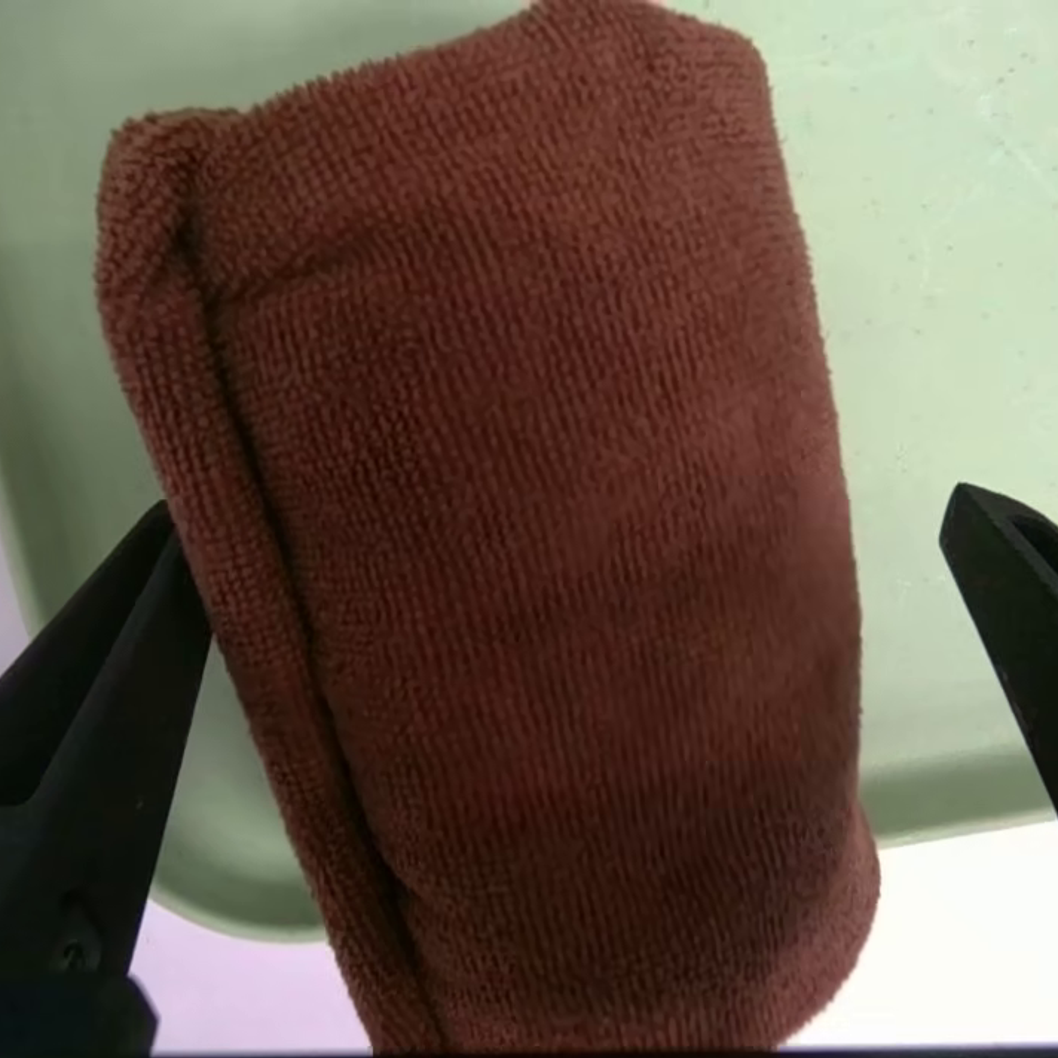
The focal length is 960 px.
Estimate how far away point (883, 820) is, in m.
0.172
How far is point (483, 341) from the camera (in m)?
0.089
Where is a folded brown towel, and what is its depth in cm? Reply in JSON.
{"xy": [532, 566], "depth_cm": 9.4}
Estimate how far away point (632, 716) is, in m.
0.099
